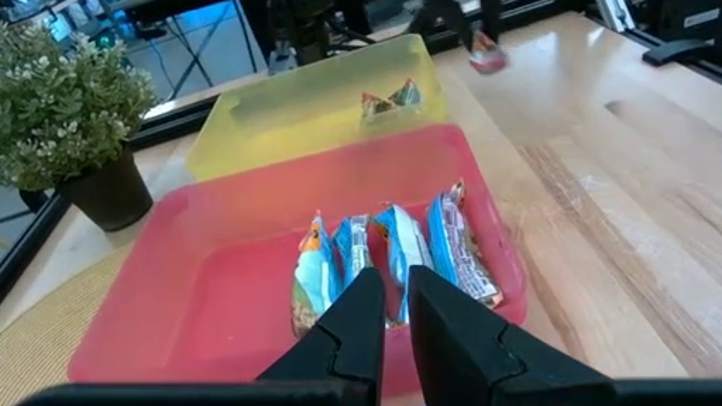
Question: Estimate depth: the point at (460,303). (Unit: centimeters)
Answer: 8 cm, roughly.

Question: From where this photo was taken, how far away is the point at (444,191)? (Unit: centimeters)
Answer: It's about 38 cm away.

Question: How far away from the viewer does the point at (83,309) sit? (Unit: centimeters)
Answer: Maybe 40 cm.

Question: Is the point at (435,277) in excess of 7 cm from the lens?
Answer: Yes.

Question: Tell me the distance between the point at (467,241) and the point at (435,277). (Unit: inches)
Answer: Approximately 9 in.

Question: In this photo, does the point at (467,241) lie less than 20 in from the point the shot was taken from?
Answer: Yes.

